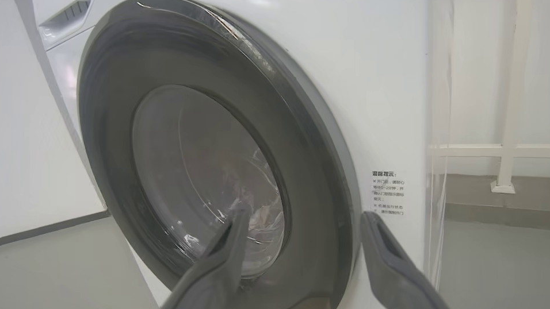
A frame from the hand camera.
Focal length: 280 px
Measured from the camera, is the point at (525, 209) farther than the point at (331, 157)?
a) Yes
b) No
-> a) Yes
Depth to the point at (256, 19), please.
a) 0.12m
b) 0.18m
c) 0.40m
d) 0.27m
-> d) 0.27m
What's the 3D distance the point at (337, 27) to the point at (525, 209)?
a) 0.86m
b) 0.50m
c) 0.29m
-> a) 0.86m
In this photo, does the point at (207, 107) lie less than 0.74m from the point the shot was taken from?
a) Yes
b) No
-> a) Yes
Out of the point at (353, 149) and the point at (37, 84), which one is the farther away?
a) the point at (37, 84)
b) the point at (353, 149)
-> a) the point at (37, 84)
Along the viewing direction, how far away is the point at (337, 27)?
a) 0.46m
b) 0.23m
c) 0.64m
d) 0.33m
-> b) 0.23m
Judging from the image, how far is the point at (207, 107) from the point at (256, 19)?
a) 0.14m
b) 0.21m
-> a) 0.14m
